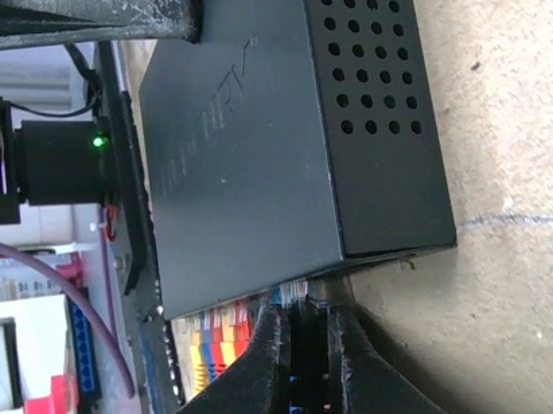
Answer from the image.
Range to the surface at (100, 147)?
43.5 cm
Can you tell how far the surface at (346, 308) is from the camera?
14.7 cm
How far back from the surface at (295, 86) is the surface at (39, 293) along the optical axis?
67.6 cm
How far does the camera sit from the surface at (242, 94)?
13.7 cm
How far is the surface at (533, 270) from me, looking through this camera?
9.1 cm
How much distance lies between the surface at (100, 147) and the surface at (256, 342), point to point?
35.4 cm
Can you tell if the surface at (256, 342) is more than 5 cm away from the camera? True or false?
True
